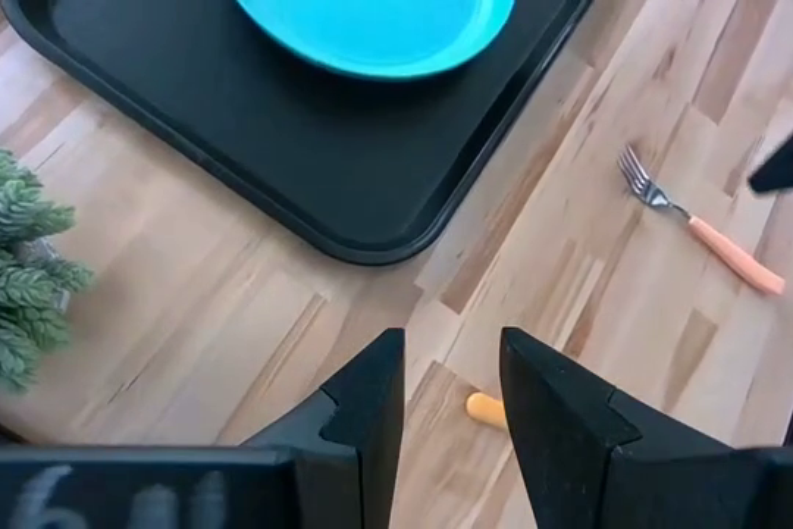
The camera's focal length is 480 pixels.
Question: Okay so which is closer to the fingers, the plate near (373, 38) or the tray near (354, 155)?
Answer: tray

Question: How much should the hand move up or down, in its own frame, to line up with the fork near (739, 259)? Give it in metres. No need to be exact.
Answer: down: 0.09

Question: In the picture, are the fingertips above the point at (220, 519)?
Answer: yes

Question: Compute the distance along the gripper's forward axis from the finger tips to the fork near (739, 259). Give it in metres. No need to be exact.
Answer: 0.32

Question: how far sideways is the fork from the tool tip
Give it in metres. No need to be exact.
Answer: right: 0.29

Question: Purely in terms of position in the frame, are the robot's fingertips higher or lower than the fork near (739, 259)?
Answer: lower

